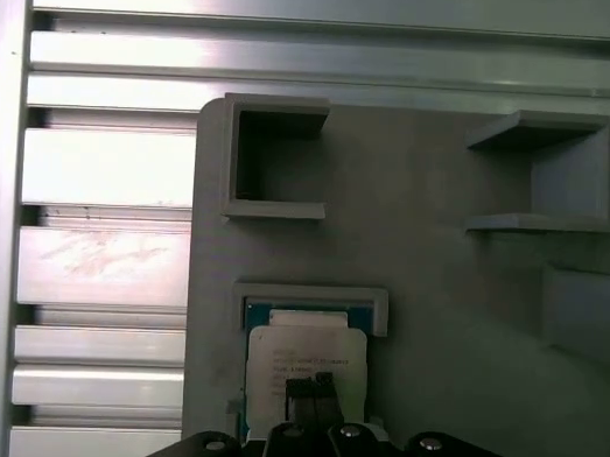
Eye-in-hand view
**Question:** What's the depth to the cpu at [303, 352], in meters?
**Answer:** 0.168 m

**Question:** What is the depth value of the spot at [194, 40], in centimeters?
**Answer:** 18.8 cm

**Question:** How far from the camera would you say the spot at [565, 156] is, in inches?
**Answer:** 6.7 in

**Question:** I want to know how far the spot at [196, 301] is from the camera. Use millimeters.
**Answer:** 180 mm

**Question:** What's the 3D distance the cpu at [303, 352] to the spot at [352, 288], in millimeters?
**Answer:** 30 mm

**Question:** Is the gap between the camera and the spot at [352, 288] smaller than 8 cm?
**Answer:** no

